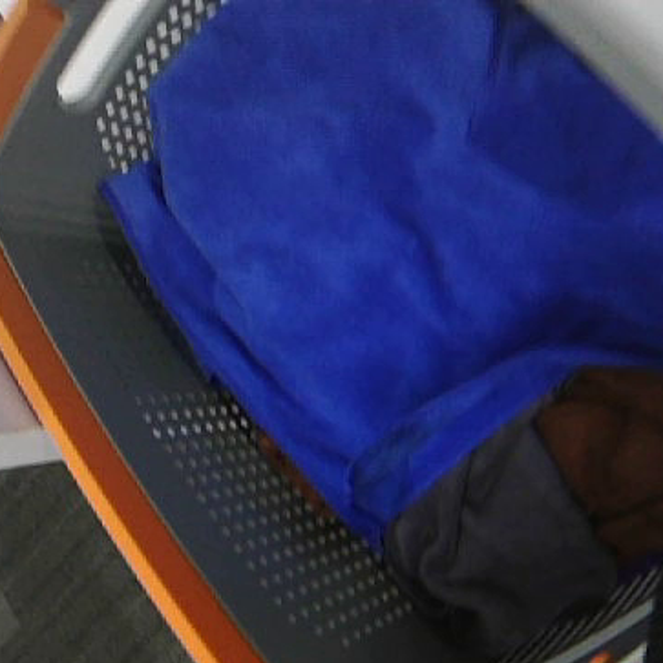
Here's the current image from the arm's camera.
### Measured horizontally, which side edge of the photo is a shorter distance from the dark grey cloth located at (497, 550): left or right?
Right.

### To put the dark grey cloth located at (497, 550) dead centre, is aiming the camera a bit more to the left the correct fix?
No.

